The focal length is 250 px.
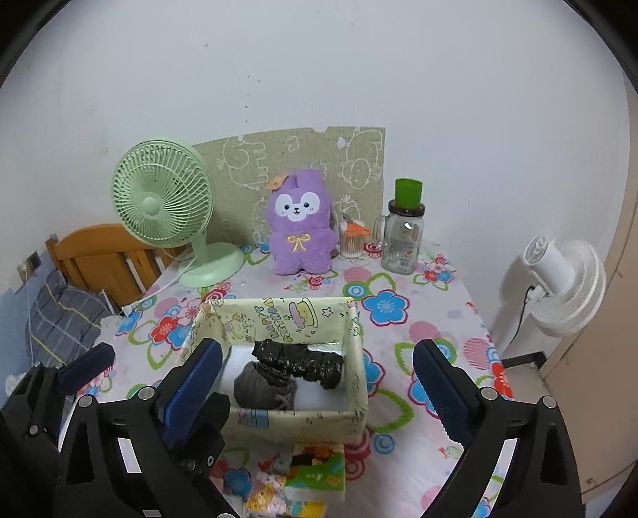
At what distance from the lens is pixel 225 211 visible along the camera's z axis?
23.43 inches

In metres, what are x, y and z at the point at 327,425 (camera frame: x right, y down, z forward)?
(0.009, 0.129, 0.180)

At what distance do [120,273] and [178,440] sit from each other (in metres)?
0.95

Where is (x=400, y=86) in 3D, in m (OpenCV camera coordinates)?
(0.175, -0.396, 0.388)

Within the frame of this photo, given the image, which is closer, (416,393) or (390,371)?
(416,393)

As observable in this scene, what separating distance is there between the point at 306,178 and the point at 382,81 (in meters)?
0.28

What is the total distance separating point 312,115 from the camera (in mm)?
449

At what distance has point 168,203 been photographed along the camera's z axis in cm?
34.9

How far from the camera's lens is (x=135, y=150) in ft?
0.95

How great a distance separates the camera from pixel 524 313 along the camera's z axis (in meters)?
0.51

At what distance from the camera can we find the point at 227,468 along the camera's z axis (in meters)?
0.20

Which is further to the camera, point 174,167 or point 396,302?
point 396,302

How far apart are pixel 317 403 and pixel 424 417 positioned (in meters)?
0.14

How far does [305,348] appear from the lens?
32.0 cm

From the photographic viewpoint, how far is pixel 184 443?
0.218 feet

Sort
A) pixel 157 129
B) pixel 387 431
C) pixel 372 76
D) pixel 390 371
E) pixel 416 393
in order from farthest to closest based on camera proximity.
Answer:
pixel 157 129, pixel 372 76, pixel 390 371, pixel 416 393, pixel 387 431

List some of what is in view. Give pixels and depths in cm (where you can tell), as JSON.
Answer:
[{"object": "white floor fan", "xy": [562, 275]}, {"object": "flower-print tablecloth", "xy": [418, 318], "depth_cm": 38.6}, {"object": "light green desk fan", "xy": [167, 207], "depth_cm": 35.1}, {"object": "grey drawstring pouch", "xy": [261, 388], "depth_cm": 24.1}, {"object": "purple plush rabbit", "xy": [299, 231], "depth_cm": 47.7}, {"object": "green lid", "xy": [408, 194], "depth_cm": 40.6}]

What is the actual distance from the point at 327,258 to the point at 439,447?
39.5cm
